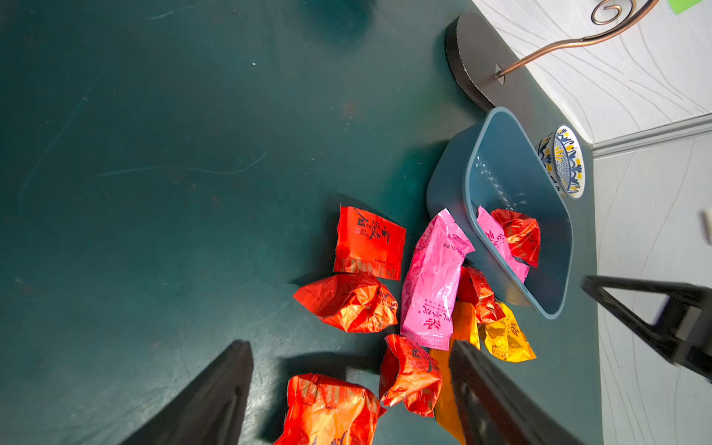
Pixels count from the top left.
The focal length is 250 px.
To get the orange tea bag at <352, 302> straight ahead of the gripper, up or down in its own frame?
down

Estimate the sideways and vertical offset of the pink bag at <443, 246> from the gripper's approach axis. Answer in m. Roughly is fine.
0.09 meters right, 0.04 meters down

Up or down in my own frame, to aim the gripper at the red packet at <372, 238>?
down

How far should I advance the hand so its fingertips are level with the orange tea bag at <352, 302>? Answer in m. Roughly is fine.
0.08 meters

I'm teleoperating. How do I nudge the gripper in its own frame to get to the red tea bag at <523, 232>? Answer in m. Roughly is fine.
0.22 meters right, 0.08 meters down, 0.22 meters forward

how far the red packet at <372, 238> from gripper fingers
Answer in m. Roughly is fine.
0.14 meters

